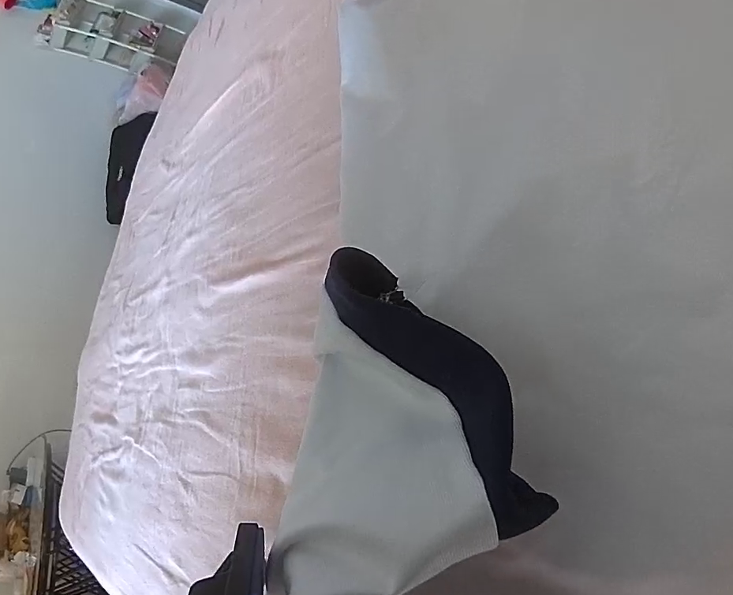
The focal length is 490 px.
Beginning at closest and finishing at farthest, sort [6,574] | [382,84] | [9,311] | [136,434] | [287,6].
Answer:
[382,84]
[136,434]
[287,6]
[6,574]
[9,311]

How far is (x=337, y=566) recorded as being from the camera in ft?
0.293

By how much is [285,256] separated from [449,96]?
15.2cm

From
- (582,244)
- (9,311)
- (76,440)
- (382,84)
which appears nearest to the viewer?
(582,244)

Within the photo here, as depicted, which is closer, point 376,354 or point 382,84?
point 376,354

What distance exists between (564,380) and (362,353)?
0.175 ft

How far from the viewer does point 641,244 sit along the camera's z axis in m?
0.116

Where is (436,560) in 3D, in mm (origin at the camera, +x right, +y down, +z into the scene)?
(16, 52, 88)

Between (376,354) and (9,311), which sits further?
(9,311)

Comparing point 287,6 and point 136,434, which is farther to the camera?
point 287,6

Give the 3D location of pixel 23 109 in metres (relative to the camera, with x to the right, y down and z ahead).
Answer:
(-1.542, -1.022, 1.792)

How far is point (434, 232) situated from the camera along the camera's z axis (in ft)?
0.558

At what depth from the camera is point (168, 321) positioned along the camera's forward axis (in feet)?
1.467

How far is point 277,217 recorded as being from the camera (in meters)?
0.334

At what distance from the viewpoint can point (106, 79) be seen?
82.60 inches

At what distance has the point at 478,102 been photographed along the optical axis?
0.184 metres

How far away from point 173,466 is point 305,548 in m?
0.285

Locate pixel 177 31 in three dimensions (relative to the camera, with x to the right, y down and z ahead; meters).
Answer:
(-0.950, -1.573, 2.308)

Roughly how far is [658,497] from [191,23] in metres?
3.033

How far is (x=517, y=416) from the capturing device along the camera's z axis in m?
0.124

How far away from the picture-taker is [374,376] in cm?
11.0

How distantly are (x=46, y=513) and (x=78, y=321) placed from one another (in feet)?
3.172

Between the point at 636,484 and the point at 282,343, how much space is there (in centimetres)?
21.0
